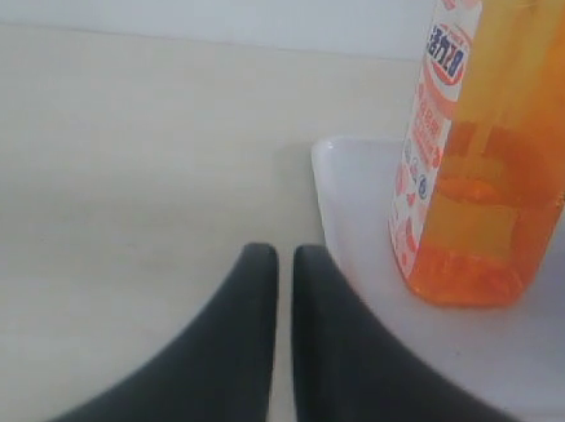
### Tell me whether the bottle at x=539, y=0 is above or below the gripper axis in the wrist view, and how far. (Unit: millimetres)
34 millimetres up

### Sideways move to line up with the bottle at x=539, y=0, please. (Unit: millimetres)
100 millimetres right

